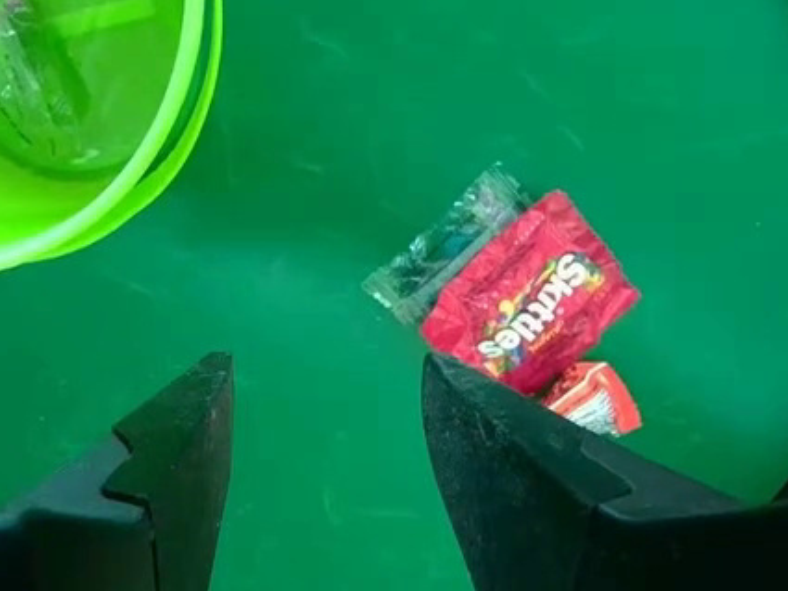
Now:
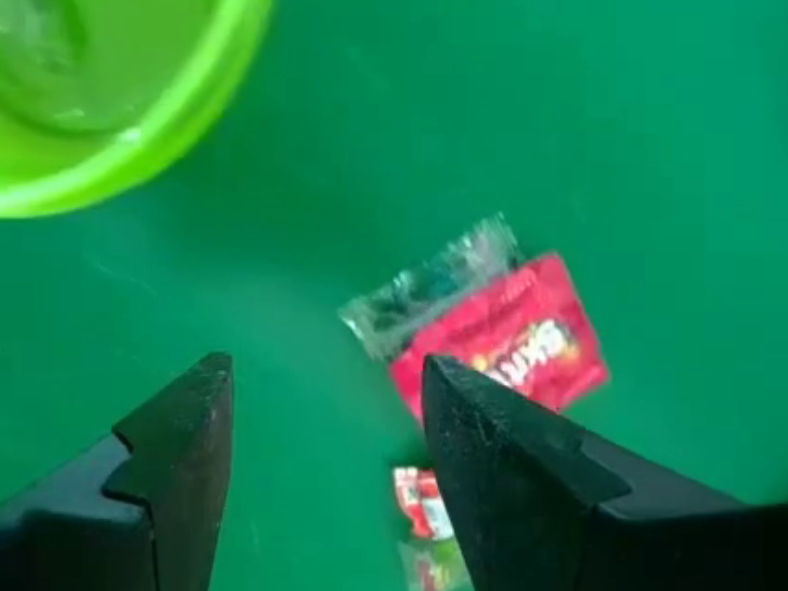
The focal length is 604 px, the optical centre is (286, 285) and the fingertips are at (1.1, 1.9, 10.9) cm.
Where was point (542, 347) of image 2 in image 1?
[565, 280]
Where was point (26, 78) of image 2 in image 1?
[38, 134]
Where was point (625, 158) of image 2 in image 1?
[610, 82]
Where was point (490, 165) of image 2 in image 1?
[478, 118]
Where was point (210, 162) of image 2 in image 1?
[210, 164]
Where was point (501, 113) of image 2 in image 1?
[478, 66]
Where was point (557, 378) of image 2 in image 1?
[587, 308]
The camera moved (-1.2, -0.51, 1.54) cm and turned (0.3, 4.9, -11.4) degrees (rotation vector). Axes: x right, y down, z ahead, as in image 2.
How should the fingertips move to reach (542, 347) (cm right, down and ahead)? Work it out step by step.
In image 1: (565, 280)
Lens distortion: small
With the camera's turn undone = (565, 280) rotated by (-0.3, -4.9, 11.4) degrees = (500, 332)
Parallax in x = 500 − 542 = -42 px
Pixels from centre = 500 − 286 = 214 px
Depth = (focal length × move right − pixels from centre × move ahead) / parallax = (604 × (-1.2) − 214 × 1.54) / (-42) = (-724.8 − 329.56) / (-42) = -1054.36 / (-42) = 25.1 cm
Right of the camera = (x − centre x) × depth / focal length = (542 − 286) × 25.1 / 604 = 10.6 cm
Down from the camera = (y − centre y) × depth / focal length = (347 − 285) × 25.1 / 604 = 2.6 cm
From the fingertips = (right, down, depth) − fingertips = (10.6, 2.6, 25.1) − (1.1, 1.9, 10.9) = (9.5, 0.7, 14.2) cm
Would closing now pinch that exact spot? no
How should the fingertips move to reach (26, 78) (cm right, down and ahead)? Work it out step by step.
In image 1: (38, 134)
Lens distortion: small
With the camera's turn undone = (38, 134) rotated by (-0.3, -4.9, 11.4) degrees = (12, 79)
Parallax in x = 12 − 26 = -14 px
Pixels from centre = 12 − 286 = -274 px
Depth = (focal length × move right − pixels from centre × move ahead) / parallax = (604 × (-1.2) − (-274) × 1.54) / (-14) = (-724.8 − (-421.96)) / (-14) = -302.84 / (-14) = 21.6 cm
Right of the camera = (x − centre x) × depth / focal length = (26 − 286) × 21.6 / 604 = -9.3 cm
Down from the camera = (y − centre y) × depth / focal length = (78 − 285) × 21.6 / 604 = -7.4 cm
From the fingertips = (right, down, depth) − fingertips = (-9.3, -7.4, 21.6) − (1.1, 1.9, 10.9) = (-10.4, -9.3, 10.7) cm
Would closing now pinch that exact spot? no
